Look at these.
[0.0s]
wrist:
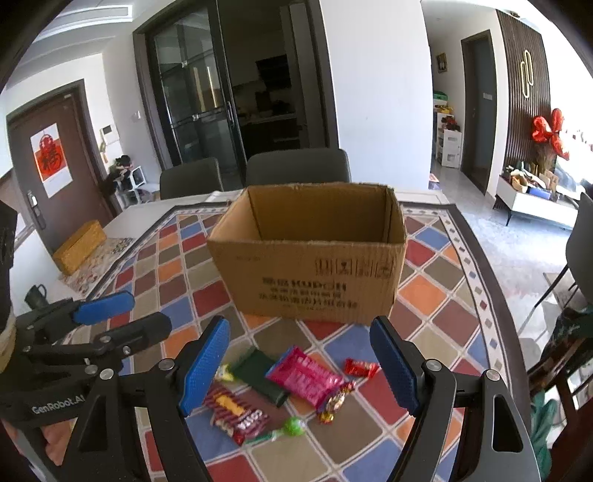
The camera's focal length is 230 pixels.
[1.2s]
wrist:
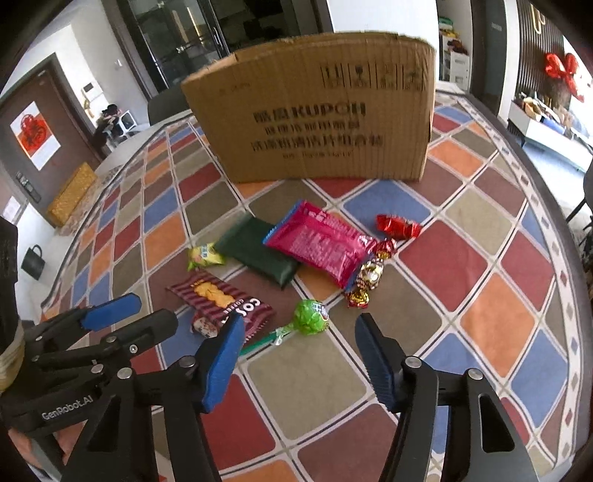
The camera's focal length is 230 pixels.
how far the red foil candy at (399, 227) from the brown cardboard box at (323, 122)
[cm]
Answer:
11.4 cm.
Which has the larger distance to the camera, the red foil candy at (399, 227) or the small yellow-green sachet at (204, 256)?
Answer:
The small yellow-green sachet.
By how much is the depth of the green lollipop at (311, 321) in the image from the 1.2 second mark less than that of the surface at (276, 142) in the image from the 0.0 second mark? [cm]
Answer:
302.3 cm.
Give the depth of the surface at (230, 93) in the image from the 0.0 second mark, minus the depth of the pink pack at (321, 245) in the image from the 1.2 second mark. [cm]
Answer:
109.2 cm.
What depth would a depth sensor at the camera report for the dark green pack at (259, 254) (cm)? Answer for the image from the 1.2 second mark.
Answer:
19.6 cm.
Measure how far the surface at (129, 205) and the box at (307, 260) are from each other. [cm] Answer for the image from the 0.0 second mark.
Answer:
241.1 cm.
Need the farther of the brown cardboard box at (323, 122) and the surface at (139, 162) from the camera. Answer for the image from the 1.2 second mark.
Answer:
The surface at (139, 162).
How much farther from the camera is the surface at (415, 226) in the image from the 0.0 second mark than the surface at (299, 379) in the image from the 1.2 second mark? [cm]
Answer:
33.5 cm.
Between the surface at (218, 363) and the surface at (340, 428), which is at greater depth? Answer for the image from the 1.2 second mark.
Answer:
The surface at (340, 428).
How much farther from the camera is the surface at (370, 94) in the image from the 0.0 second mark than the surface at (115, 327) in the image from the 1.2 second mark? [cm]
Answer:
82.8 cm.
